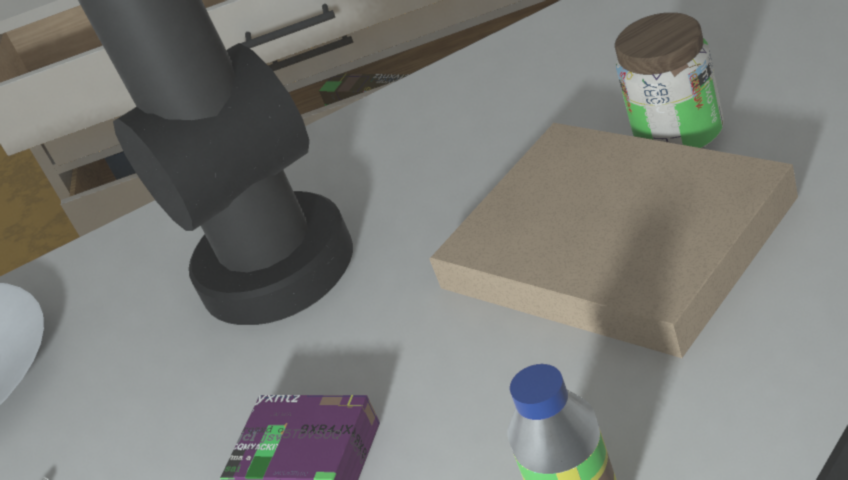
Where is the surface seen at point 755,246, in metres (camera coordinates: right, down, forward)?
(0.229, 0.004, 0.908)

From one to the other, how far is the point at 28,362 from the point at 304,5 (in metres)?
0.792

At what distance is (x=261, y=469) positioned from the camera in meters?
0.855

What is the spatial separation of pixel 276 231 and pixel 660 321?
314 mm

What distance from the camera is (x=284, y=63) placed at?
1.874 m

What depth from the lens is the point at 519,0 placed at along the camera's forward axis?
1912mm

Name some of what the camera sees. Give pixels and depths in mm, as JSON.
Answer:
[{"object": "box", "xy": [618, 234], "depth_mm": 925}]

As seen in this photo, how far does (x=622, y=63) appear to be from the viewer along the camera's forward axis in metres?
0.990

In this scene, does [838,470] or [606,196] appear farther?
[606,196]

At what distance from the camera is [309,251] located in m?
1.016

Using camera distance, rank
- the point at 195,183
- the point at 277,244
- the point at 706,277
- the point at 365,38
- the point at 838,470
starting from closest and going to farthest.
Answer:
the point at 838,470
the point at 706,277
the point at 195,183
the point at 277,244
the point at 365,38

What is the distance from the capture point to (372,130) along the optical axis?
3.905ft

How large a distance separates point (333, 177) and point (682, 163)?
327mm

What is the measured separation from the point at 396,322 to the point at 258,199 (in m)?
0.139

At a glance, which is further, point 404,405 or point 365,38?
point 365,38

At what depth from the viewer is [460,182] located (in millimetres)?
1087

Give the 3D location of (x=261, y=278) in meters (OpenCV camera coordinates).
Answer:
(-0.125, 0.030, 1.008)

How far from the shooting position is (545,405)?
71.0cm
